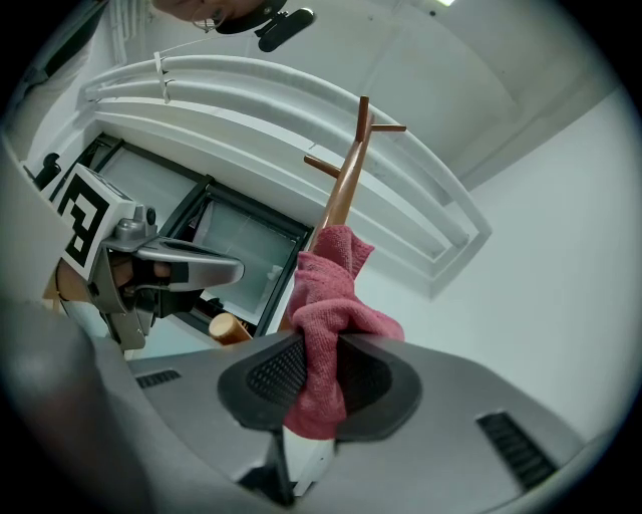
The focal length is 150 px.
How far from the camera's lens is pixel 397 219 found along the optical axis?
1000mm

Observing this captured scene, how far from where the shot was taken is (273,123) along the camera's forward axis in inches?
26.29

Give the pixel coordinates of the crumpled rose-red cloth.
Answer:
(331, 301)

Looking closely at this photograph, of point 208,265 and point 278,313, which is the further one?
point 278,313

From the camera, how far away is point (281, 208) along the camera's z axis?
1030 mm

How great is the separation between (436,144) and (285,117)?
1.379m

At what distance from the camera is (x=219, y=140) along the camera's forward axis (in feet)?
2.495

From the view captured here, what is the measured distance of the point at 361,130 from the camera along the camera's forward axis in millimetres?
233

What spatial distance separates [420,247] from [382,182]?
0.680m

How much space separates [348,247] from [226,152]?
1.132 m

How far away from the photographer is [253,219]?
1.086 m

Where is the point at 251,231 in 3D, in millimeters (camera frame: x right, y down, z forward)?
(-563, -190, 1118)

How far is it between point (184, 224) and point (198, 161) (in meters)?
0.486

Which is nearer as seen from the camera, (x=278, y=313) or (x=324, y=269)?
(x=324, y=269)

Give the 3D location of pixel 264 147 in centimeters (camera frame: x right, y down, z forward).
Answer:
(-36.7, -68.1, 79.5)

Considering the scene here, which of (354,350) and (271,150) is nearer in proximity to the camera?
(354,350)

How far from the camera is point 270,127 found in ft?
2.396

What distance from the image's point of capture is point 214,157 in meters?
0.762
